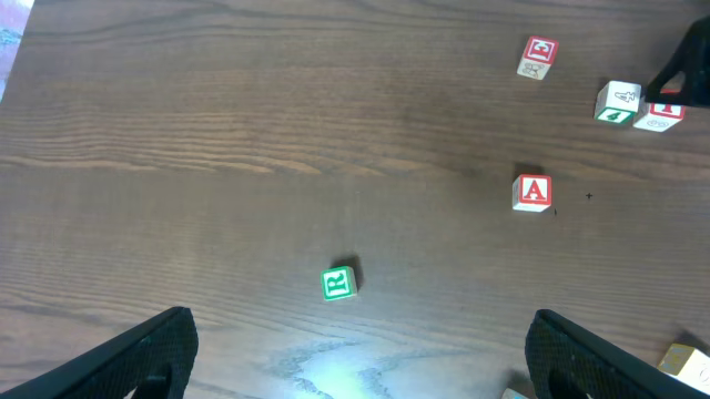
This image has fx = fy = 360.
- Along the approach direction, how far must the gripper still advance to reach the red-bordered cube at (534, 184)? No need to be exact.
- 253 millimetres.
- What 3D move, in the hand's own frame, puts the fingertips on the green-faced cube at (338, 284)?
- Left 19 millimetres; down 164 millimetres; forward 218 millimetres.
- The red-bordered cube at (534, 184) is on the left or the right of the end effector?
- Right.
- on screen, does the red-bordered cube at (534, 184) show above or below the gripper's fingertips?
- Above.
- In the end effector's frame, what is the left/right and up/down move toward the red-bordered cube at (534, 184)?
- Right 173 millimetres; down 70 millimetres.
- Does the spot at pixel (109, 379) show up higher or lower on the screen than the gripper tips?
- Lower.
